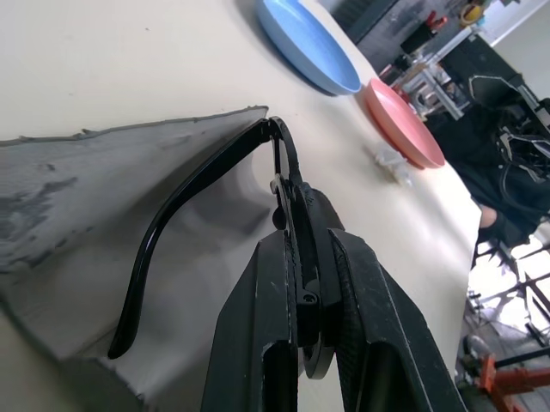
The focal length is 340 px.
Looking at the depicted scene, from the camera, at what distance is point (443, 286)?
1.128ft

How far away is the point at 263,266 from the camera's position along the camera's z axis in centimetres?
7.5

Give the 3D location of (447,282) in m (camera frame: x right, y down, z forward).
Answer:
(0.182, 0.076, 0.355)

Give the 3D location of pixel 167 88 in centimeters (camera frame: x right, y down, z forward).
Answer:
(-6.9, -7.9, 21.7)

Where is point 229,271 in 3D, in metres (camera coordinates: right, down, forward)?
(-0.022, 0.030, 0.164)

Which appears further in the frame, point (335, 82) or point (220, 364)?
point (335, 82)

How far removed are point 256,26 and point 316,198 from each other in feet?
1.18

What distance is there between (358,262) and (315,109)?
0.33m

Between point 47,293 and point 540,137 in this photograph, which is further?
point 540,137

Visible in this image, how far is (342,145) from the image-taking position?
1.223ft

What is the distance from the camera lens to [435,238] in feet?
1.34

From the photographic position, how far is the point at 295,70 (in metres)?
0.40

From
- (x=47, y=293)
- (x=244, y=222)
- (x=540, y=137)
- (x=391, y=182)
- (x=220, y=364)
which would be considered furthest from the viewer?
(x=391, y=182)

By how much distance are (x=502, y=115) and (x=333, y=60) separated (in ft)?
0.84

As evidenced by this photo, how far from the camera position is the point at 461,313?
33.4 cm

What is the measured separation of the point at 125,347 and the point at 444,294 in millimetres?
315

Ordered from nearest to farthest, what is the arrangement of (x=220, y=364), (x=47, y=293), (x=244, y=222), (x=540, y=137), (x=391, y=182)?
(x=220, y=364), (x=47, y=293), (x=244, y=222), (x=540, y=137), (x=391, y=182)

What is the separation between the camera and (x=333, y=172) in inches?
12.54

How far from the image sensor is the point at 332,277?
0.246ft

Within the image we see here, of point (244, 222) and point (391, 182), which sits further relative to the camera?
point (391, 182)

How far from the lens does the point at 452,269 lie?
0.39m

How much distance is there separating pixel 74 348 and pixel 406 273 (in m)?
0.27
